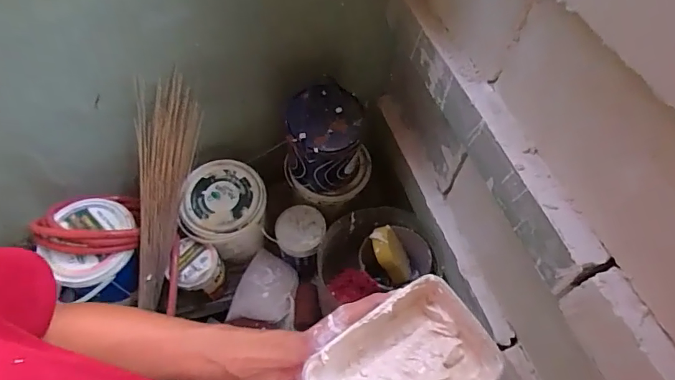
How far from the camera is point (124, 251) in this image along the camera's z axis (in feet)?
2.774

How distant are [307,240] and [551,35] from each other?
57.8 cm

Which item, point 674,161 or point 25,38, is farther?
point 25,38

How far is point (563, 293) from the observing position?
532mm

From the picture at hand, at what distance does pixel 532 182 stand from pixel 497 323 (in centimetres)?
29.3

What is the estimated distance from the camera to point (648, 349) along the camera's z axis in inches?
17.31

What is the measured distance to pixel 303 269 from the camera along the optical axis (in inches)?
38.66

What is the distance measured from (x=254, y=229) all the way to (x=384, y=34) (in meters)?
0.471

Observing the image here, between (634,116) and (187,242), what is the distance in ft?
2.579

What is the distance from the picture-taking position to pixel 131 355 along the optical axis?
1.328 feet

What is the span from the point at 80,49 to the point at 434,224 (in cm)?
68.4

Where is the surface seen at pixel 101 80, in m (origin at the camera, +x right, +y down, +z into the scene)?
(-0.397, -0.185, 0.747)

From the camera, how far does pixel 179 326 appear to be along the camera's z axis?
43.0 cm

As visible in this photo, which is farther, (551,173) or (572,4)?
(551,173)

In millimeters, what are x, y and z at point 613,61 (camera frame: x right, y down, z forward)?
(291, -135, 467)

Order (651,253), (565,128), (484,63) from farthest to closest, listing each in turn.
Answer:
1. (484,63)
2. (565,128)
3. (651,253)

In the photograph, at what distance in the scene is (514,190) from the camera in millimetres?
577

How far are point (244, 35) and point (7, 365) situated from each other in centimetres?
67.1

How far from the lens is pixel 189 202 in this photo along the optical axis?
90.4 centimetres

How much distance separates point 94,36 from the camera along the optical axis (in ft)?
2.277

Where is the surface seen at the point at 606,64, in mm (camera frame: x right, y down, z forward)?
(288, -135, 476)

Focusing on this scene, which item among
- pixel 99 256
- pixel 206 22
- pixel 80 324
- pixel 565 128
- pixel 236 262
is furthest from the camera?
pixel 236 262

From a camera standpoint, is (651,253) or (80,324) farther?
(651,253)
